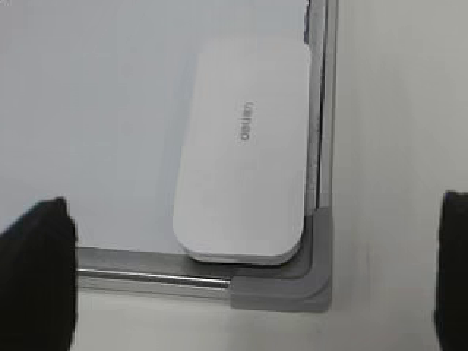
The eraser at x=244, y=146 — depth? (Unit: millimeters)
360
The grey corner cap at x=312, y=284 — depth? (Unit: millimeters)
322
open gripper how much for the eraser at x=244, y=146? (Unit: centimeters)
6.3
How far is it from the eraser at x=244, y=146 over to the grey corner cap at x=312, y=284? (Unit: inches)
3.0
